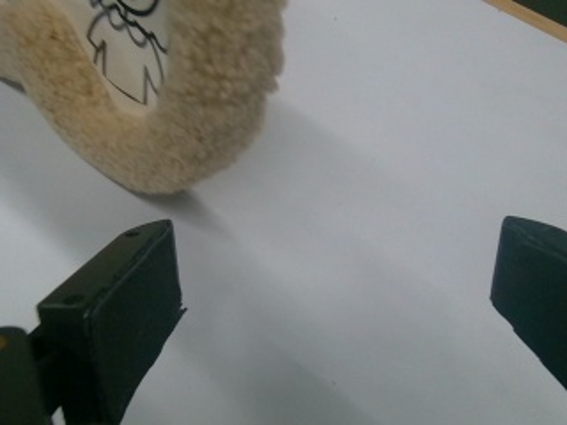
viewer distance to point (454,376) - 14.9 cm
estimated depth of point (224,314) - 14.7 cm
camera proximity point (291,80) vs point (355,330) - point (355,330)
point (534,167) camera range - 23.3 cm
